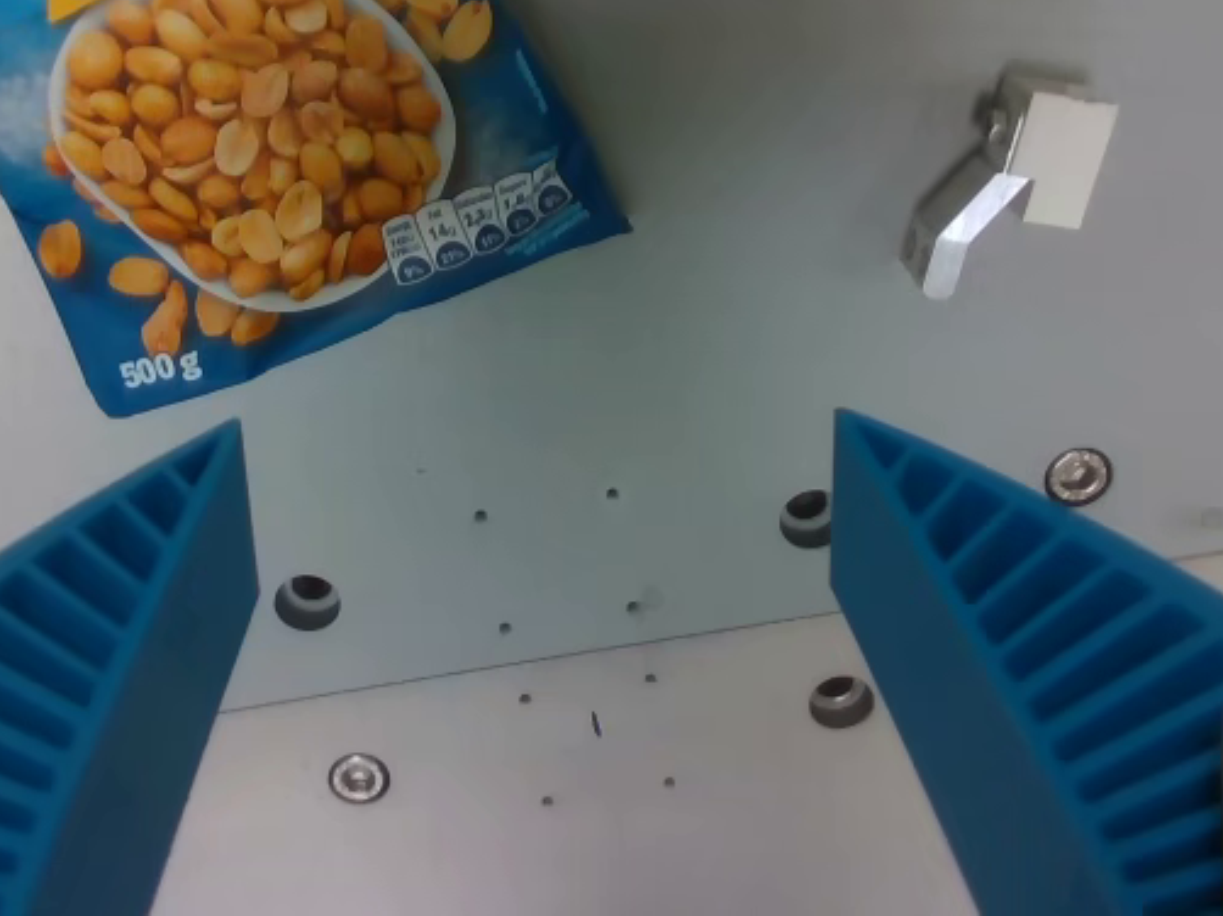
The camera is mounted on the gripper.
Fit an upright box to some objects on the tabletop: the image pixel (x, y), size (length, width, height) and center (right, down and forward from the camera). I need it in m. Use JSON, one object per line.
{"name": "small metal bracket", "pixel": [1046, 137], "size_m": [0.057, 0.031, 0.020], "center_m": [0.095, -0.065, 0.360]}

